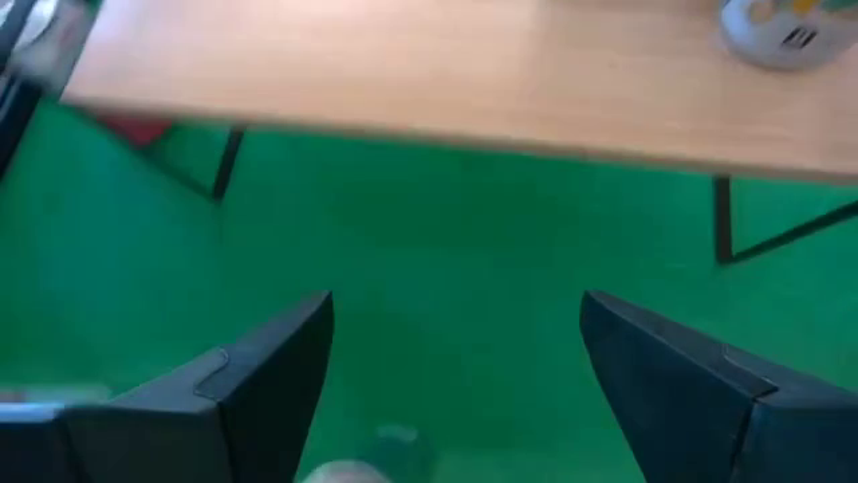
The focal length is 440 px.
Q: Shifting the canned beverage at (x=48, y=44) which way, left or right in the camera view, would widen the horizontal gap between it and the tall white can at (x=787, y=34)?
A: left
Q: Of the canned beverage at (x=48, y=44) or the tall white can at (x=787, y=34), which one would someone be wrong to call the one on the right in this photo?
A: the canned beverage
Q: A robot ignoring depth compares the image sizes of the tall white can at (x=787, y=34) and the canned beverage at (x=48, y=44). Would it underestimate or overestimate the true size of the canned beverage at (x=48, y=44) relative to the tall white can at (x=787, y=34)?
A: underestimate
